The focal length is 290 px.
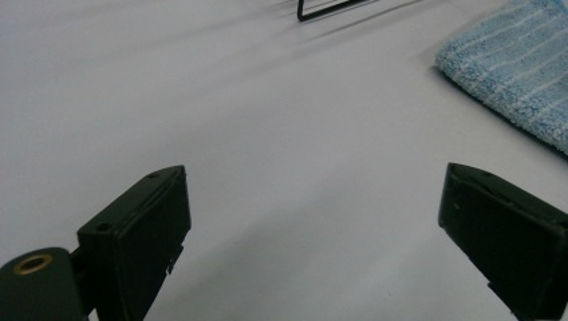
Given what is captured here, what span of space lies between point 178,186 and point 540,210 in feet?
0.297

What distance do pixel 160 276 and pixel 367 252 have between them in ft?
0.319

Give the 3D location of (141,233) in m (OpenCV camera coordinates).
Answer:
(-0.033, 0.017, 0.067)

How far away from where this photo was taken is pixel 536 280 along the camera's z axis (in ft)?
0.208

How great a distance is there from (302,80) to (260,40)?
0.177 feet

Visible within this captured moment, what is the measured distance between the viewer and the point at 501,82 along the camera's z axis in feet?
0.634

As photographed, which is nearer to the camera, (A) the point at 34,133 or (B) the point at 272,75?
(A) the point at 34,133

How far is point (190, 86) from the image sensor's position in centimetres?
19.1

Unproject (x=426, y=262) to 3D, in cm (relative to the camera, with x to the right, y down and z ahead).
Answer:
(6.8, 4.9, 13.9)

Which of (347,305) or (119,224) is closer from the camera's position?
(119,224)

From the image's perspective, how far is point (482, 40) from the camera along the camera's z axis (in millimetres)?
210

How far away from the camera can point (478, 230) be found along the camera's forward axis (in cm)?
7.7

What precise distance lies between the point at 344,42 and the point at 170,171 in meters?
0.199

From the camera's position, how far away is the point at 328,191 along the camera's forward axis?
156mm

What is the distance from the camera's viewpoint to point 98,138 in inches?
6.36

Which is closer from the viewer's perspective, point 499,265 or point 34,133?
point 499,265

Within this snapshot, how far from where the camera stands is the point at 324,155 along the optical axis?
0.169 m

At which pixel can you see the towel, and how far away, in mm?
[520,71], 200 mm
